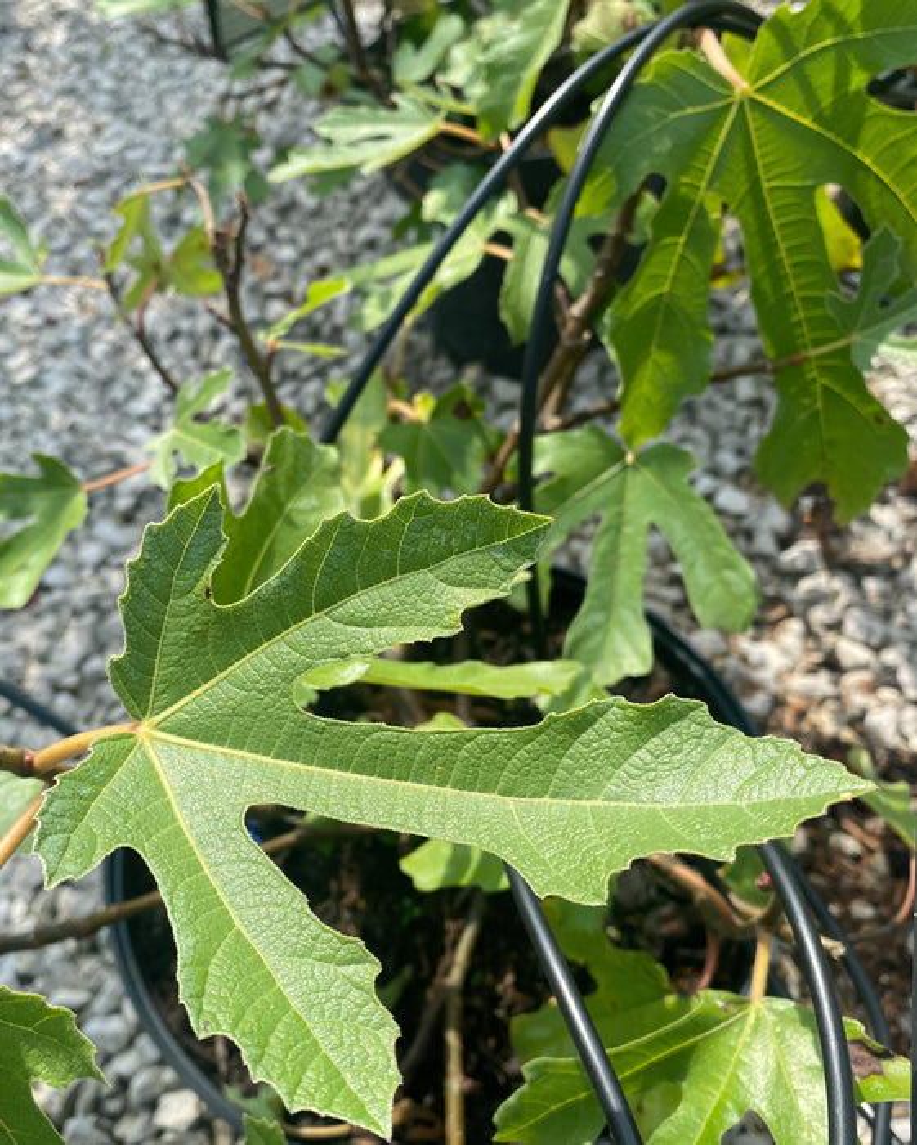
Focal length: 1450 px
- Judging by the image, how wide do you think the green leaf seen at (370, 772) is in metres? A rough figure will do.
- 0.16m.
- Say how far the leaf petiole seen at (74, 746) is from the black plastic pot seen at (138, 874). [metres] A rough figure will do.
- 0.22m.
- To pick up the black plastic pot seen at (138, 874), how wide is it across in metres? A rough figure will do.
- 0.28m.
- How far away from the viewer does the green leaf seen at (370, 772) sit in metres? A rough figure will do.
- 0.40m.
